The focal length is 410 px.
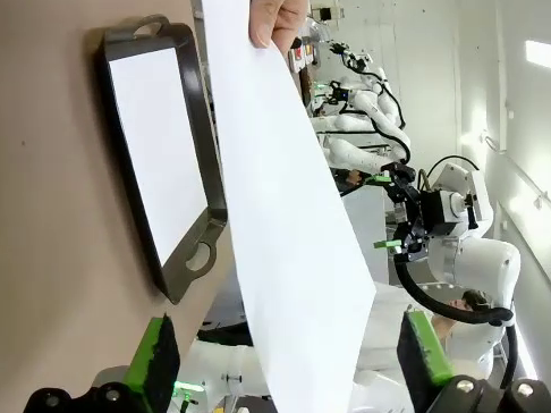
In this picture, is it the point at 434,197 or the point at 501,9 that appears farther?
the point at 501,9

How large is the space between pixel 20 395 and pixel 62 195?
20.7cm

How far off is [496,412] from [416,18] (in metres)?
5.38

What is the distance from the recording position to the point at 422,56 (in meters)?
4.75

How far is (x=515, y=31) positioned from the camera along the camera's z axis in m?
3.06

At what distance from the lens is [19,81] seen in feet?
1.05

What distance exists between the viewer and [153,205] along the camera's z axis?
1.855 feet

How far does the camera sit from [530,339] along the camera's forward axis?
3.05m

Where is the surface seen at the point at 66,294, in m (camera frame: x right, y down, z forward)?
(-0.218, 0.093, 0.383)

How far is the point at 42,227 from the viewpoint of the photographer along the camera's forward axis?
0.36 m

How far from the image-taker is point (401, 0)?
450.9 centimetres

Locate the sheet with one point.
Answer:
(281,226)

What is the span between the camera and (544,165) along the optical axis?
2.86 metres

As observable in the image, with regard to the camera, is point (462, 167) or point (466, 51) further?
point (466, 51)

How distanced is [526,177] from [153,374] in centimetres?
389.7

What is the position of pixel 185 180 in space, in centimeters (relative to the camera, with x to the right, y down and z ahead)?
(-15.1, -4.2, 67.5)

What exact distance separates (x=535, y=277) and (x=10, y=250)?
3.75 m

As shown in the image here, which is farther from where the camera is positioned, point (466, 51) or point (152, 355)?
point (466, 51)
